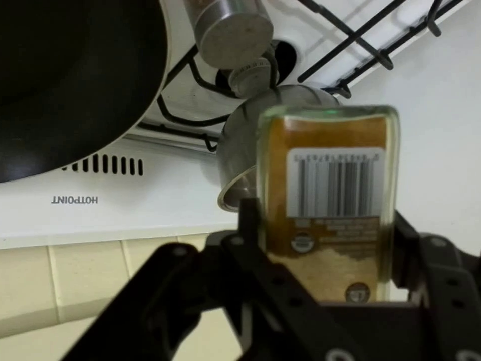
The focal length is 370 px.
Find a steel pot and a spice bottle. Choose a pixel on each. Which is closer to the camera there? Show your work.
Steel pot: pixel (236, 143), depth: about 34.3 cm
Spice bottle: pixel (328, 148), depth: about 13.1 cm
Depths: 13.1 < 34.3
Answer: spice bottle
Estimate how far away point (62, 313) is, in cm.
36.7
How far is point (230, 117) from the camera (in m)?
0.368
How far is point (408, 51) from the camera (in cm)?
47.8
